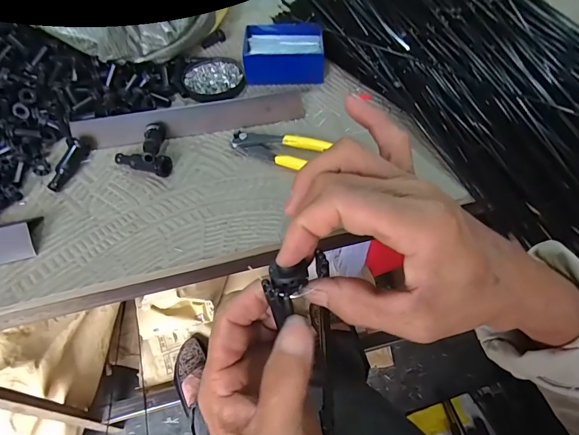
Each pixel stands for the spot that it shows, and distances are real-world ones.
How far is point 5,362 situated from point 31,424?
0.212m

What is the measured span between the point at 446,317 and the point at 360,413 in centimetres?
37.9

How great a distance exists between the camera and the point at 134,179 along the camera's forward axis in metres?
0.437

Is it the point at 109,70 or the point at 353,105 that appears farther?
the point at 109,70

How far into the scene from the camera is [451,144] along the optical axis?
43.1 centimetres

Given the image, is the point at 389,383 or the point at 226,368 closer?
the point at 226,368

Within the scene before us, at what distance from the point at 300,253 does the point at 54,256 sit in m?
0.318

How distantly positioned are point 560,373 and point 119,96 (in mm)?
525

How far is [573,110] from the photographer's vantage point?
38.4cm

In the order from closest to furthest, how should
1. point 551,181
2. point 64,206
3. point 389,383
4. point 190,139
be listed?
point 551,181 → point 64,206 → point 190,139 → point 389,383

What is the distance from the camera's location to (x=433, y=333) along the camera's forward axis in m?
0.163

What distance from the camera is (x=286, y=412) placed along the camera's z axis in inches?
6.37

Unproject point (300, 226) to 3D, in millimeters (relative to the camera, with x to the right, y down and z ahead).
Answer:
(5, 4, 165)

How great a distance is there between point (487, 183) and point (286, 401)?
0.345m

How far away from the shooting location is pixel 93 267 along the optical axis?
0.371 m

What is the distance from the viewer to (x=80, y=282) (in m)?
0.361

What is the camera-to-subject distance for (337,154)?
0.184 meters

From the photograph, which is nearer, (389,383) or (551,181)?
(551,181)

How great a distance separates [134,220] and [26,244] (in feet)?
0.332

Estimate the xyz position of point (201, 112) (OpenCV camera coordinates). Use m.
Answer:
(-0.111, -0.132, 0.476)

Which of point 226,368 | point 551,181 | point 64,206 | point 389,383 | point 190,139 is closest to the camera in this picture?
point 226,368

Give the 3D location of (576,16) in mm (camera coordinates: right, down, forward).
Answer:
(495, -347, 651)

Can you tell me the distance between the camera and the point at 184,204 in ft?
1.352
